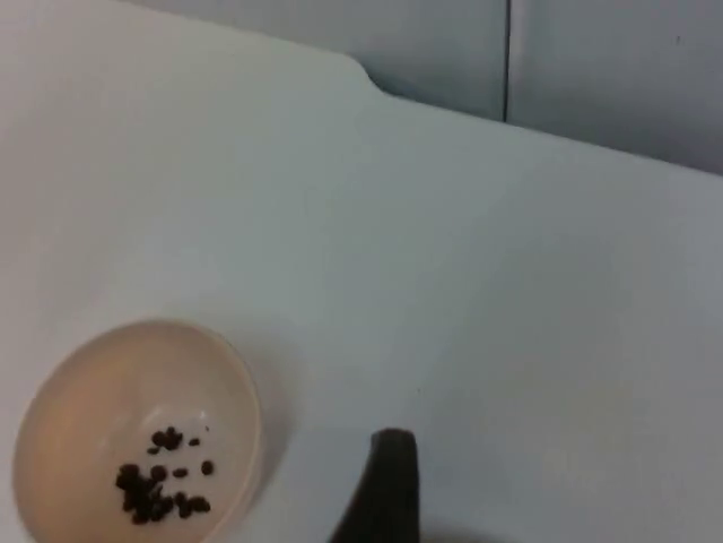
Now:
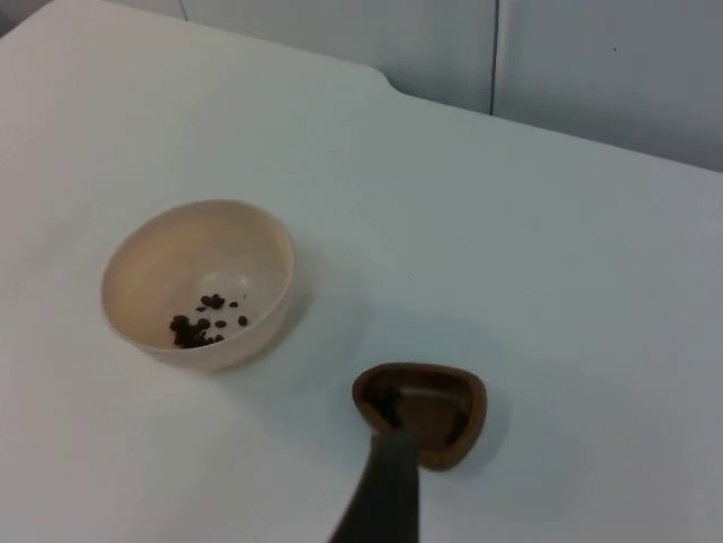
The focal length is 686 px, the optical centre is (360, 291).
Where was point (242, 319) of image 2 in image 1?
[207, 465]
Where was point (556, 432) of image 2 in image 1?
out of view
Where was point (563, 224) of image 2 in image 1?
[614, 295]
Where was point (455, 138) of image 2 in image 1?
[462, 165]
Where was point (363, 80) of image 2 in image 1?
[335, 81]
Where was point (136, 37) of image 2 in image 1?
[45, 33]
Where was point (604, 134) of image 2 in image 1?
[658, 140]
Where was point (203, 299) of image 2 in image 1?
[155, 437]
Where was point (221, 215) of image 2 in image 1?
[161, 339]
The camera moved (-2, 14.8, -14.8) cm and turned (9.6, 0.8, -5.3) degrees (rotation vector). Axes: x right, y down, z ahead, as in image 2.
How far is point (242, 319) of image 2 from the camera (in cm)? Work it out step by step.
Same point in image 1: (207, 465)
Lens distortion: small
Without the rotation = (207, 465) rotated by (-9.6, -0.8, 5.3) degrees = (166, 578)
Disparity in y = 578 - 319 = 259 px
Pixels from centre = 578 - 291 = 287 px
Depth = (focal length * move down - pixels from centre * move ahead) / disparity = (686 * 14.8 - 287 * (-14.8)) / 259 = (10152.8 - (-4247.6)) / 259 = 14400.4 / 259 = 55.6 cm
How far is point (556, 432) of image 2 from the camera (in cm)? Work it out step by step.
Same point in image 1: out of view, so can't triangulate
Depth ~ 47.2 cm
